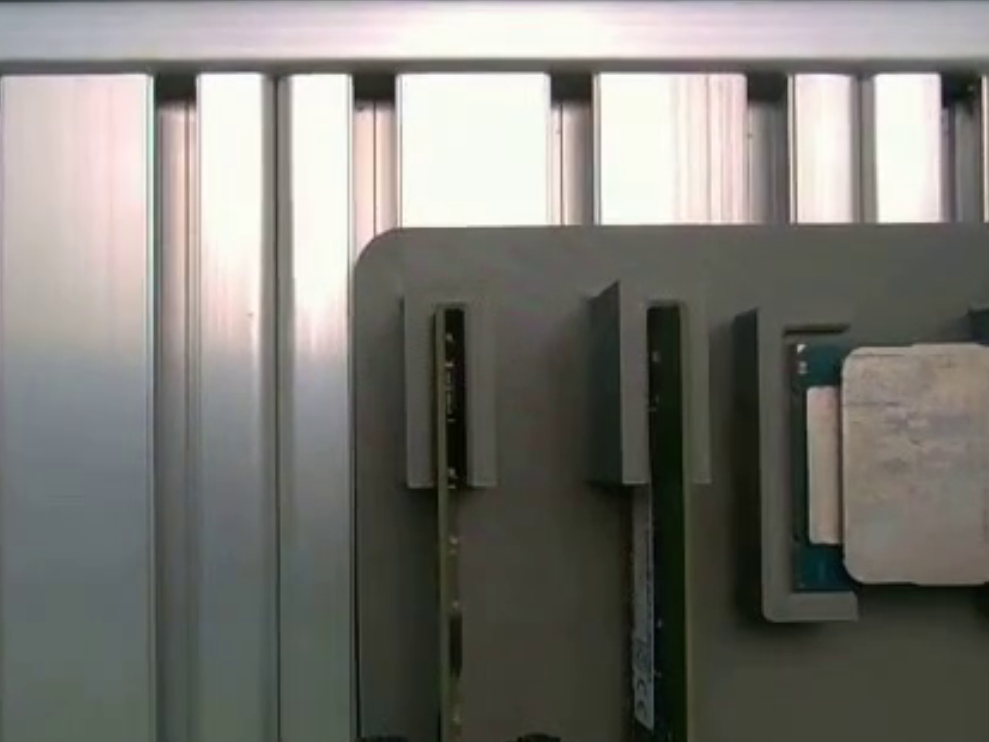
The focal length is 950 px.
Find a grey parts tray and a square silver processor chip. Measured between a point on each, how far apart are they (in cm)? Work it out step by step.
Grey parts tray: at (951, 740), depth ≈ 18.0 cm
Square silver processor chip: at (951, 448), depth ≈ 16.8 cm
Gap in the image plane ≈ 5.7 cm
Depth gap = 18.0 − 16.8 = 1.2 cm
Straight-line distance = √(gap in the image plane² + depth gap²) = √(5.7² + 1.2²) = 5.8 cm
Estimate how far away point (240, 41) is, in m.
0.19
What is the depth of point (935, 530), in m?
0.17
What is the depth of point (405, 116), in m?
0.19
